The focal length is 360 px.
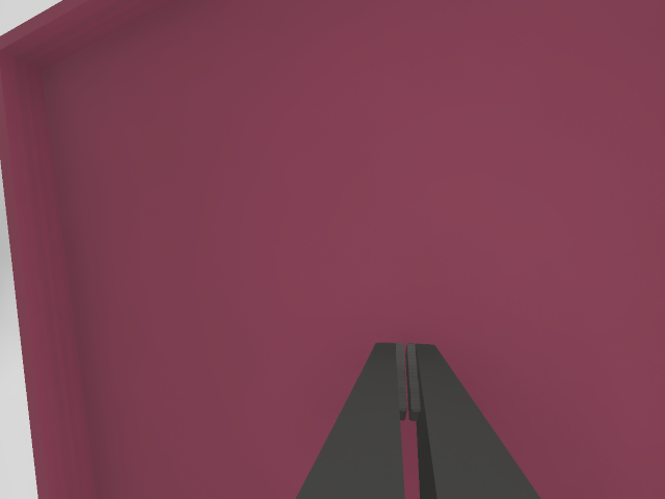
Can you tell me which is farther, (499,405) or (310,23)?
(310,23)

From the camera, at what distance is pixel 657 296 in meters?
0.079

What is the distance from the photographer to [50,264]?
0.495 feet

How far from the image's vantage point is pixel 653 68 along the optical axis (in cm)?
8.1

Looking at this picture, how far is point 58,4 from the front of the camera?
143 millimetres

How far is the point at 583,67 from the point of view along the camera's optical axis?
88 mm

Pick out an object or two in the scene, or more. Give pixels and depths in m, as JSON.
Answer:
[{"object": "tray", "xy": [416, 213], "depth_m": 0.103}]

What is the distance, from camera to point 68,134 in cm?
16.0

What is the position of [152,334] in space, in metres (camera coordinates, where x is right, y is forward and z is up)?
(-0.064, 0.138, -0.031)

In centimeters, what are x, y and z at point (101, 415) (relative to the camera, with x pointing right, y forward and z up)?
(-8.5, 14.5, -6.2)

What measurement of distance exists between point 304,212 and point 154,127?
0.071m

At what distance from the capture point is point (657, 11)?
0.268 ft

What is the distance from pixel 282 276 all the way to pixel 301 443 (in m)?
0.053

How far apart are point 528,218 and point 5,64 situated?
201mm

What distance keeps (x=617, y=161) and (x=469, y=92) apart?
0.143ft

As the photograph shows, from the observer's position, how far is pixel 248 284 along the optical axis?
124 millimetres
